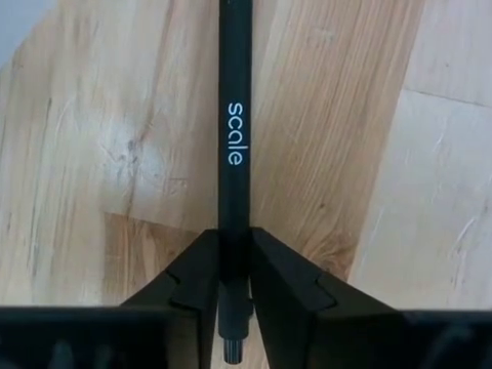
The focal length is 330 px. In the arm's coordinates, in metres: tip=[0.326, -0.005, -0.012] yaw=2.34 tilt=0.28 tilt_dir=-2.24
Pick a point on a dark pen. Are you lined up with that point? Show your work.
Dark pen: pixel (233, 122)
Spot straight below the gripper: (236, 246)
Error right in the image ≈ -0.001 m
Error up in the image ≈ 0.039 m
Image right, in the arm's axes = (cos(yaw), sin(yaw)) = (cos(2.34), sin(2.34)) = (-0.696, 0.718)
Image up, in the arm's axes = (-sin(yaw), cos(yaw)) = (-0.718, -0.696)
Move = error right × image right + error up × image up = -0.001 × (-0.696, 0.718) + 0.039 × (-0.718, -0.696) = (-0.027, -0.028) m
Target = tip + move = (0.326, -0.005) + (-0.027, -0.028) = (0.299, -0.033) m
Distance to move = √((-0.027)² + (-0.028)²) = 0.039 m
Lined up (within 0.02 m)? 0.039 ≥ 0.02, so no
